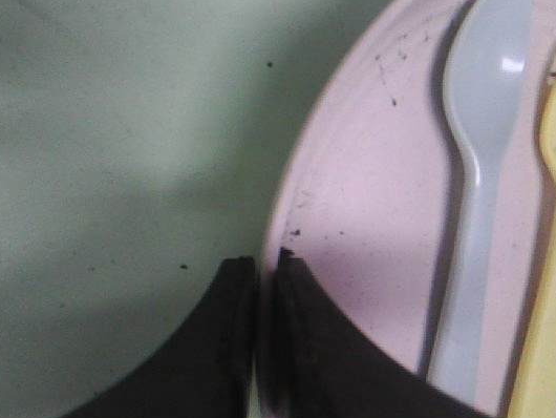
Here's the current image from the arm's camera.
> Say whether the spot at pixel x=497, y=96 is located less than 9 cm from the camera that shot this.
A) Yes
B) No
B
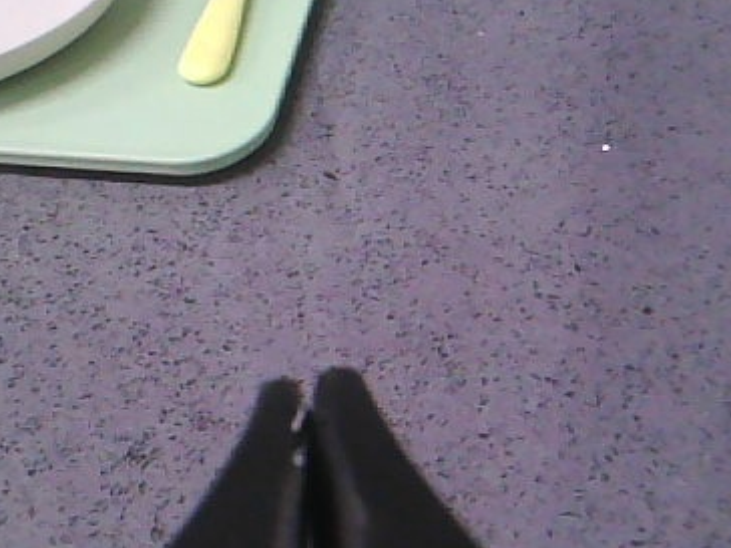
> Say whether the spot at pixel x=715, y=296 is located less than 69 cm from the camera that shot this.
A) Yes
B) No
A
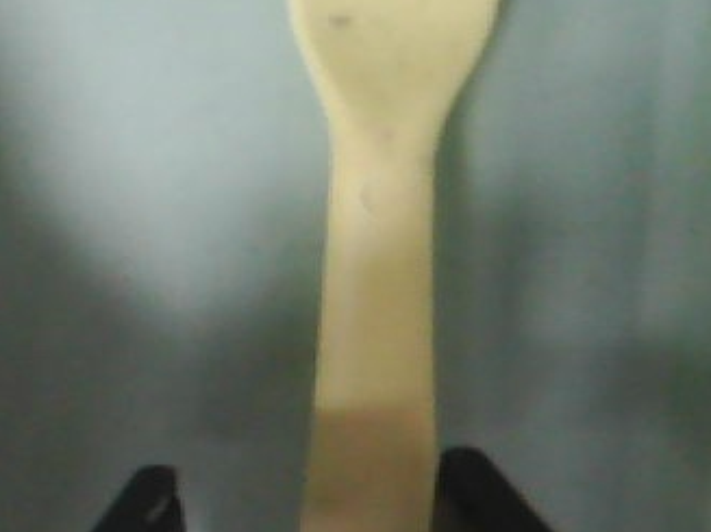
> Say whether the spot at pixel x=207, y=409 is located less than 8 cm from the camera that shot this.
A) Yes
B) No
B
